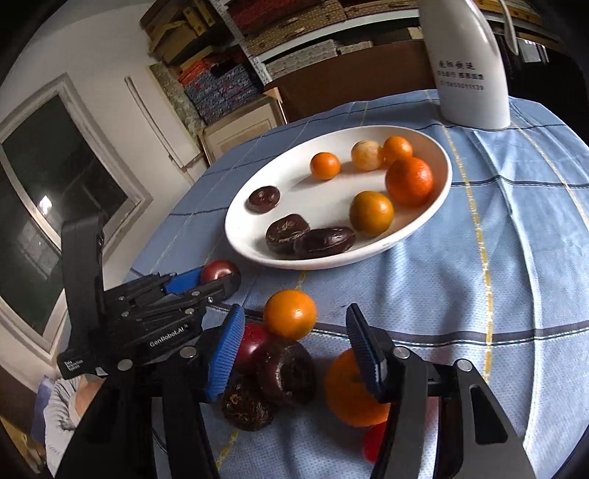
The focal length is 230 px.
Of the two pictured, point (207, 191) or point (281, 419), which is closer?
point (281, 419)

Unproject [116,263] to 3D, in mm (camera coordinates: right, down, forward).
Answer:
(-979, 69, 952)

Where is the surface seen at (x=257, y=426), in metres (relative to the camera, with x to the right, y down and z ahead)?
(-0.025, 0.112, 0.112)

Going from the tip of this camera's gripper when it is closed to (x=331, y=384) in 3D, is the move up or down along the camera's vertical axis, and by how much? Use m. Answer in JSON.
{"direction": "down", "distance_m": 0.031}

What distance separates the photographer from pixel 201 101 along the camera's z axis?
1.229 meters

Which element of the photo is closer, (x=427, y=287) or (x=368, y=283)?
(x=427, y=287)

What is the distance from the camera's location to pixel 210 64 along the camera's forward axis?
1.049 meters

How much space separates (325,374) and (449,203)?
18.7 cm

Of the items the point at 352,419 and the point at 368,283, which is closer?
the point at 352,419

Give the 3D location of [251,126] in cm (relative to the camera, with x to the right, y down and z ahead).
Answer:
(-25.8, -71.7, 115.7)

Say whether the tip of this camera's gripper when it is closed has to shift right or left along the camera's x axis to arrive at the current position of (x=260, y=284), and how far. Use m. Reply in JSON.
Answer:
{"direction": "left", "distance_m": 0.036}

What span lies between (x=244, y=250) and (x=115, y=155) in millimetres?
1354

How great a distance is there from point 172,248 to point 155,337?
301mm

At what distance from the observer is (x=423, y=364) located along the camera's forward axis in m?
0.065

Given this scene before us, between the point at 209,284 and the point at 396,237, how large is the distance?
0.149 metres

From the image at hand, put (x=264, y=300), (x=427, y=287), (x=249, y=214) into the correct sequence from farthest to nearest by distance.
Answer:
(x=249, y=214) → (x=264, y=300) → (x=427, y=287)

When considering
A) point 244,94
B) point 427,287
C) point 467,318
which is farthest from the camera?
point 244,94

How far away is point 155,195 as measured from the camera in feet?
3.835

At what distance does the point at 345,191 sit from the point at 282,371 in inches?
7.93

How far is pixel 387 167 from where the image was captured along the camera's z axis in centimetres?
24.0

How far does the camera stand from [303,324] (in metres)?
0.143

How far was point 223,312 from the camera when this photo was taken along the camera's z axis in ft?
0.706

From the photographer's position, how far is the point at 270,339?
0.134 metres

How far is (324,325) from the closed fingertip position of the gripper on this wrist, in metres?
0.042

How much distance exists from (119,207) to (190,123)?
0.753 m

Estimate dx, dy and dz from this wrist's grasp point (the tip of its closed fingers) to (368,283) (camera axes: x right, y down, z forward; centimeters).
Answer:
(5.5, -1.1, 3.9)

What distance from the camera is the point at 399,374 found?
65mm
